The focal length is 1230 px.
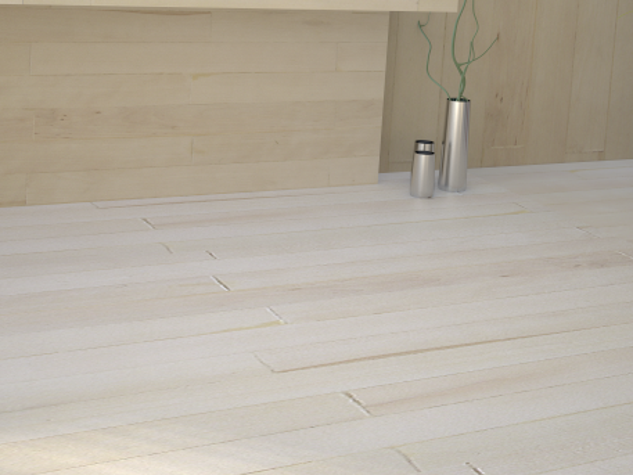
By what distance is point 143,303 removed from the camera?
2747mm

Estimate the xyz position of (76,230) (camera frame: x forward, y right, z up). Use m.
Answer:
(3.26, -0.62, 0.02)

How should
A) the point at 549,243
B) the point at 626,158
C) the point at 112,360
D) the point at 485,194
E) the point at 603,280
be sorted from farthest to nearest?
the point at 626,158 > the point at 485,194 > the point at 549,243 > the point at 603,280 > the point at 112,360

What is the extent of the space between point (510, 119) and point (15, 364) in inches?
90.7

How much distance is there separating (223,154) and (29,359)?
135 cm

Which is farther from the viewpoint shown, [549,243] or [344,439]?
[549,243]

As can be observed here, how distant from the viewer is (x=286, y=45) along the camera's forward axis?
3649 millimetres

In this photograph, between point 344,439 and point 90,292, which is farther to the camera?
point 90,292

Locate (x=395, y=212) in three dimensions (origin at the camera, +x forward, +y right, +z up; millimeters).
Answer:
(3596, 230, 73)

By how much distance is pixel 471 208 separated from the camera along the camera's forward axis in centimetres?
369

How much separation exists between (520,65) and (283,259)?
1490 mm

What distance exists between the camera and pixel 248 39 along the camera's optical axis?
3.59m

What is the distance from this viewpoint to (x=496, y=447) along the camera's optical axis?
2.14 metres

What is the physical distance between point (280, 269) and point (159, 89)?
79 cm

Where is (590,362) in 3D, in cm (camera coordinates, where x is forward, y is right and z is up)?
(254, 56, -25)

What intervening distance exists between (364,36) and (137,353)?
1.61 meters

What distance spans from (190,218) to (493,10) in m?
1.35

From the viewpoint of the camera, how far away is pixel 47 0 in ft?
9.59

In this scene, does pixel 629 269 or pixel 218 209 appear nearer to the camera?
pixel 629 269

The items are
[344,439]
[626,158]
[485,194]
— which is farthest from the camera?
[626,158]

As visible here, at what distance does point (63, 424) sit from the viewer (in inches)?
85.2

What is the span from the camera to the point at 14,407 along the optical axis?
2217 mm

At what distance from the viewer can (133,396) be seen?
2281 mm
